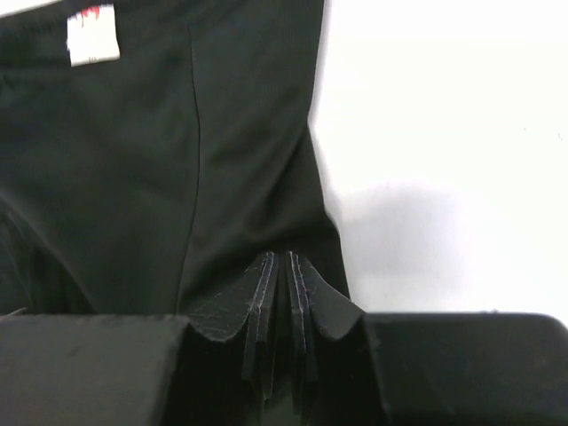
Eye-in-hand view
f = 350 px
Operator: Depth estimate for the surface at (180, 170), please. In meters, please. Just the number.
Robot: 0.185
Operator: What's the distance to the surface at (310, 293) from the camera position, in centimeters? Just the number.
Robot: 9.4
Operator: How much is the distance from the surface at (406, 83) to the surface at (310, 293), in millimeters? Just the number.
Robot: 131
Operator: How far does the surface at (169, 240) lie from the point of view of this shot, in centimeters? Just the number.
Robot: 18.8
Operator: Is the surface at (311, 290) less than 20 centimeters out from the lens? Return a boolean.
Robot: true
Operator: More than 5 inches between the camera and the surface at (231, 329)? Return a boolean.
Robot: false
